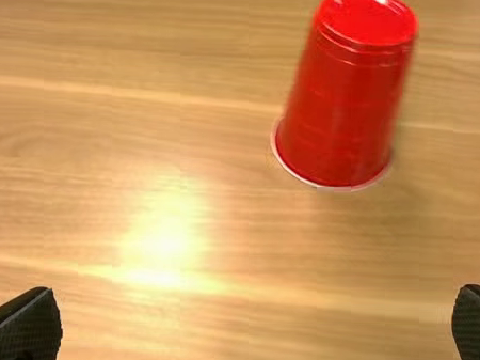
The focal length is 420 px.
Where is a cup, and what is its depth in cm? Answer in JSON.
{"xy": [332, 137], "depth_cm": 28.0}
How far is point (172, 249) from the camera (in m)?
0.272
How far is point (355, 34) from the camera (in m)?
0.237
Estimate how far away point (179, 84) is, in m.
0.372
